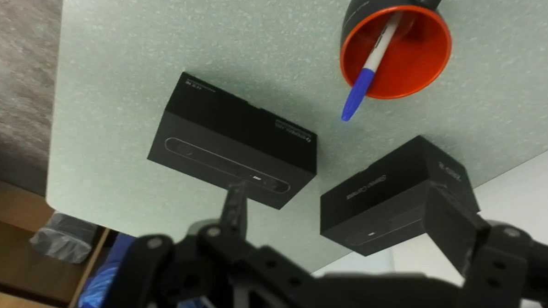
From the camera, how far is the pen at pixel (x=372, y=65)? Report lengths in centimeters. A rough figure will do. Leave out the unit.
30
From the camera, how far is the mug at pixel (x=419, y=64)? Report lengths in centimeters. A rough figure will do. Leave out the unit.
32
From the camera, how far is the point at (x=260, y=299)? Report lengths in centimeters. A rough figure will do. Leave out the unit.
9
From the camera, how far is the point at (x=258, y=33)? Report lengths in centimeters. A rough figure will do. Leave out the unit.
38
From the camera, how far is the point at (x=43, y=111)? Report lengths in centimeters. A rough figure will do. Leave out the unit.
165
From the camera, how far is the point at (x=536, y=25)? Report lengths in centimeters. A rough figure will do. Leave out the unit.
34
